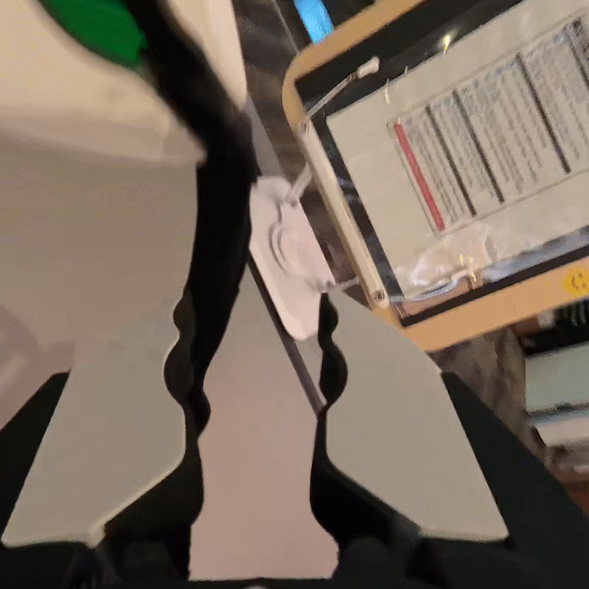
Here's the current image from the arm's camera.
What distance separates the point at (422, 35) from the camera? 438 millimeters
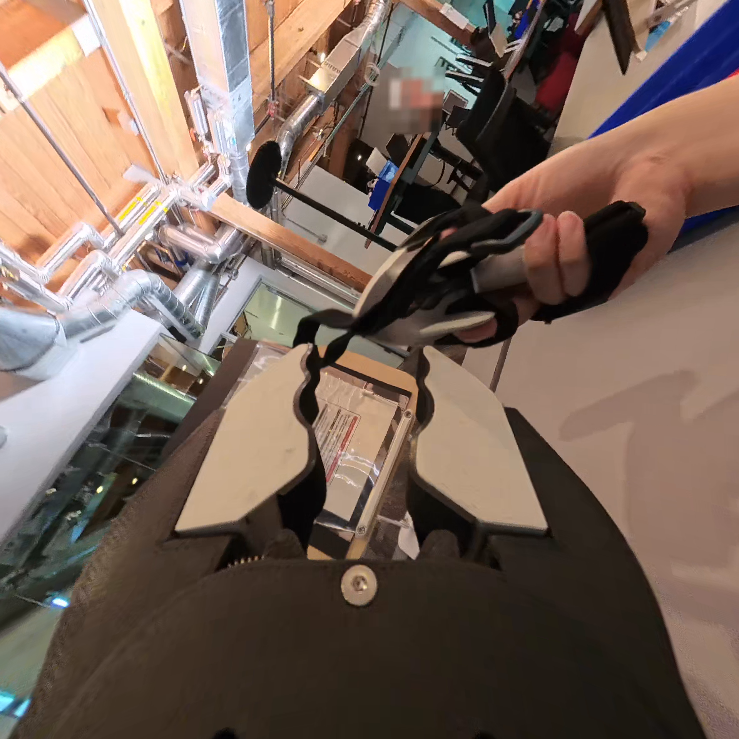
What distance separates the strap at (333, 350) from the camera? 195 millimeters
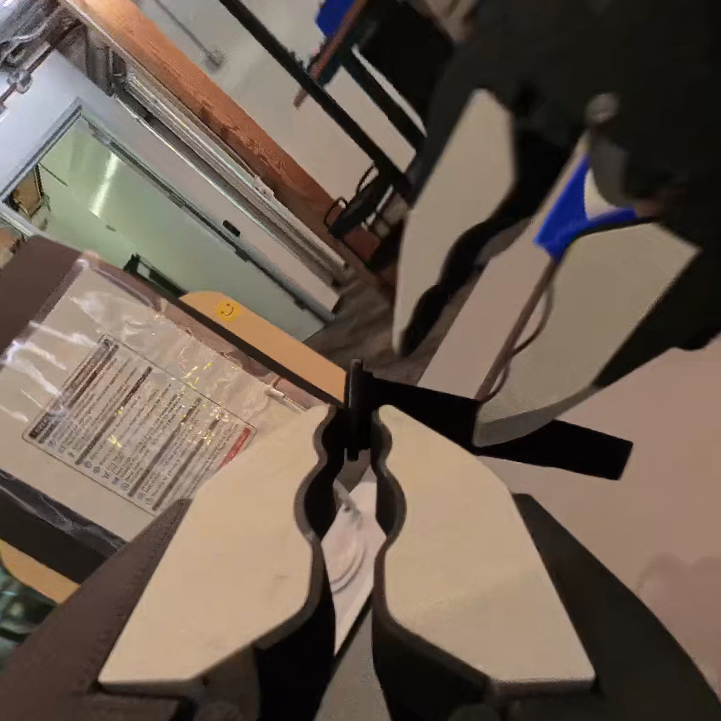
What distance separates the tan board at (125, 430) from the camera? 484 millimeters
